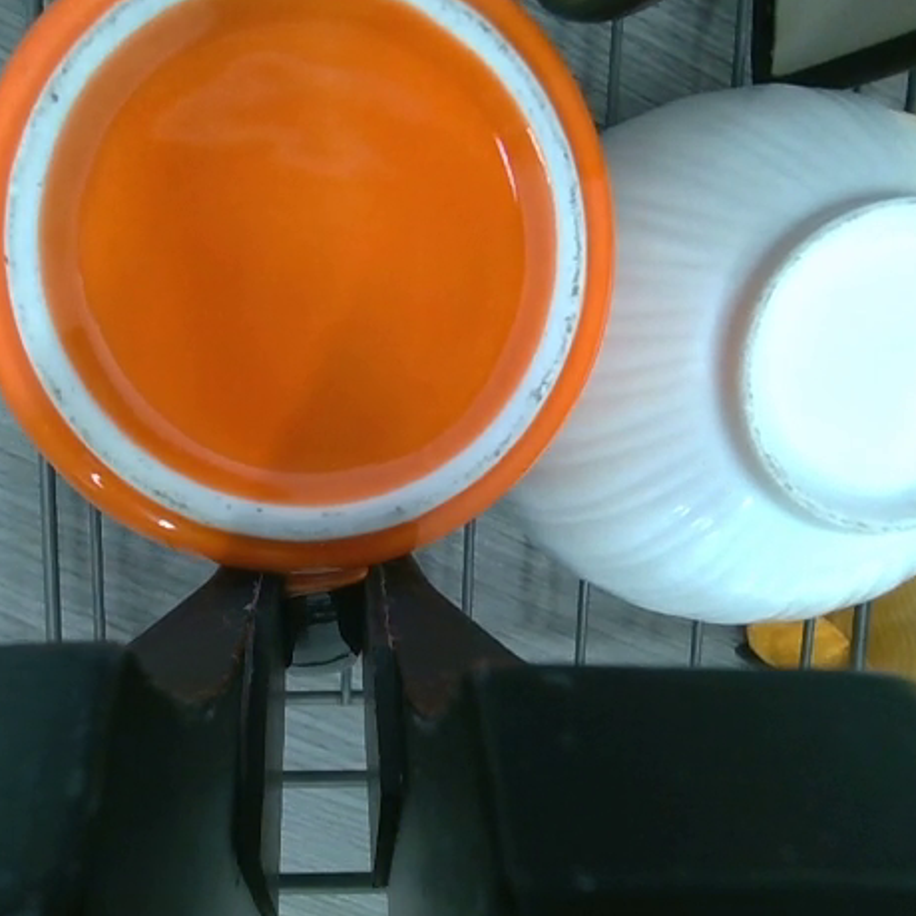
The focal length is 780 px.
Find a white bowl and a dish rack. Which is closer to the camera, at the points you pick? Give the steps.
White bowl: at (763, 458), depth ≈ 12.5 cm
Dish rack: at (600, 48), depth ≈ 19.7 cm
Comparison: 12.5 < 19.7
Closer: white bowl
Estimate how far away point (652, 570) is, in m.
0.150
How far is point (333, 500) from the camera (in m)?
0.097
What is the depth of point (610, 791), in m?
0.031
